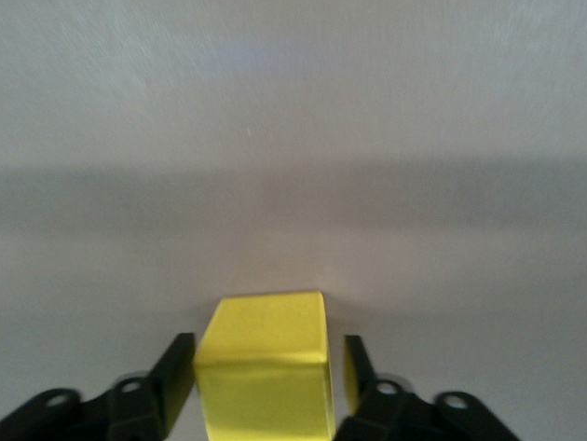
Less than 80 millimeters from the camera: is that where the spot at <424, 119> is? no
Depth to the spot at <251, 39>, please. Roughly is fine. about 141 millimeters
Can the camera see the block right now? yes
